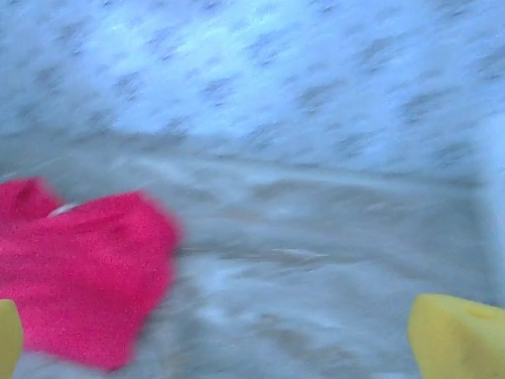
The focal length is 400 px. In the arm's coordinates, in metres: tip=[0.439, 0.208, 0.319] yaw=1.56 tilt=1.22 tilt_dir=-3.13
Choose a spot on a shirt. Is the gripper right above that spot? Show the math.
Shirt: at (58, 268)
Where the gripper would land: below the image
Gap right in the image ≈ -0.172 m
Gap up in the image ≈ 0.167 m
Image right, in the arm's axes = (cos(yaw), sin(yaw)) = (cos(1.56), sin(1.56)) = (0.011, 1.000)
Image up, in the arm's axes = (-sin(yaw), cos(yaw)) = (-1.000, 0.011)
Move = gap right · image right + gap up · image up = -0.172 · (0.011, 1.000) + 0.167 · (-1.000, 0.011) = (-0.169, -0.170) m
New position = tip + move = (0.439, 0.208) + (-0.169, -0.170) = (0.270, 0.038) m
Length of the move = √((-0.169)² + (-0.170)²) = 0.240 m
Lined up (within 0.02 m)? 0.240 ≥ 0.02, so no
